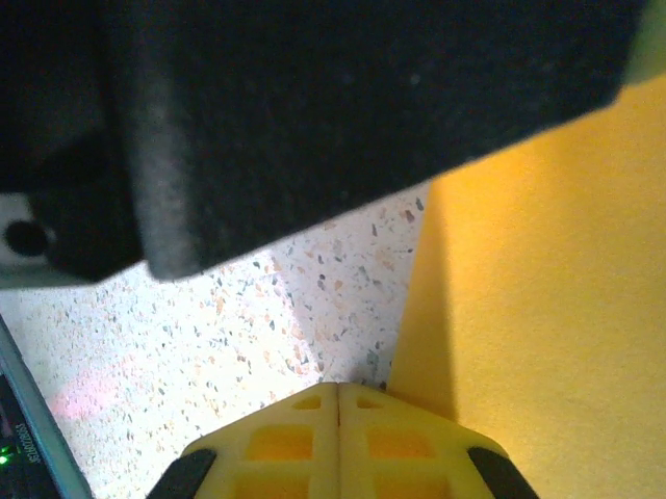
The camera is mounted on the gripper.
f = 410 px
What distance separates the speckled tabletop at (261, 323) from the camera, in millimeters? 114 mm.
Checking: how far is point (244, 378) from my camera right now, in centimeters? It's roughly 12.2 cm from the lens.
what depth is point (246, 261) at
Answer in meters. I'd estimate 0.116 m.
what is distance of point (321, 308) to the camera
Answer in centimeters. About 9.8 cm.
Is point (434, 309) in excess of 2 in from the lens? yes
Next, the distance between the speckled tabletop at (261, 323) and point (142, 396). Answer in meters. 0.093 m
